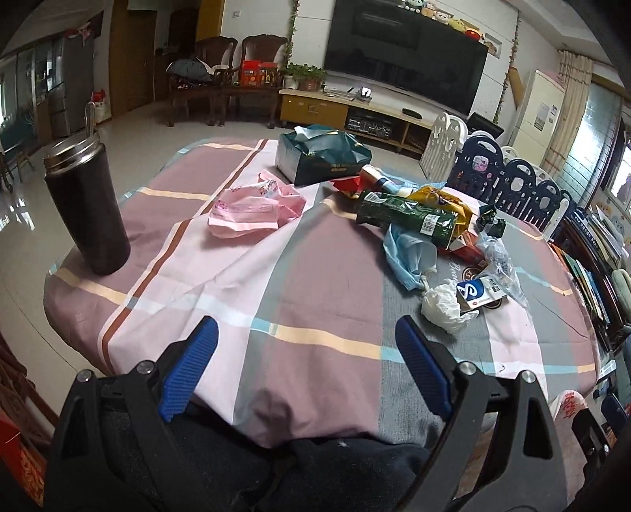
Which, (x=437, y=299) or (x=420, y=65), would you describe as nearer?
(x=437, y=299)

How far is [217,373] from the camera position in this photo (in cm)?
16.8

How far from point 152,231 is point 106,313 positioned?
0.418 ft

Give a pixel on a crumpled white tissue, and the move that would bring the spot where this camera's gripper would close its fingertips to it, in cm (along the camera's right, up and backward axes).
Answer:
(444, 305), offset (14.3, -1.9, -8.6)

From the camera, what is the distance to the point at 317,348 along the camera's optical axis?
0.20 metres

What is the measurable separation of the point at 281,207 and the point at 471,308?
0.26m

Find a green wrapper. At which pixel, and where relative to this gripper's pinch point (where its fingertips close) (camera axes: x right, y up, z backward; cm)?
[406,215], offset (12.4, 8.2, -14.5)

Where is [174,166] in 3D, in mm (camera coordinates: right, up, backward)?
(-262, 175, -410)

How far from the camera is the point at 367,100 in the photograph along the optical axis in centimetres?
200.8

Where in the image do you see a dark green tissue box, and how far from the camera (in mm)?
[322, 158], 381 mm

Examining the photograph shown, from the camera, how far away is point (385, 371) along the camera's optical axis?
7.59 inches

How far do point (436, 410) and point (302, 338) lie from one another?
157mm

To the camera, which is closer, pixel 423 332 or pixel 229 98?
pixel 423 332

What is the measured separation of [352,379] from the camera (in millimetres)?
185

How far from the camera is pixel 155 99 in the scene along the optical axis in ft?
10.50

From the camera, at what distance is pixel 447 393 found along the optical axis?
0.198 ft

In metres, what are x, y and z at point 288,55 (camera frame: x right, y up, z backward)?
(-0.182, 2.120, -1.949)

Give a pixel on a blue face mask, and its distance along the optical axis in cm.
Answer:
[410, 258], 27.4 cm

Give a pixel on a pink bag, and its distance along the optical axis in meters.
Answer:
(252,209), 0.278 meters

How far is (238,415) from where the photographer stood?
0.15 metres

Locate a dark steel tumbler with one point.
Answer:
[87, 205]

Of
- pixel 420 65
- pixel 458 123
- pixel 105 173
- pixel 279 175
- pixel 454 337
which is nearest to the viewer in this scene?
pixel 105 173

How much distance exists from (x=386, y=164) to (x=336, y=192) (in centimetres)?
176.1
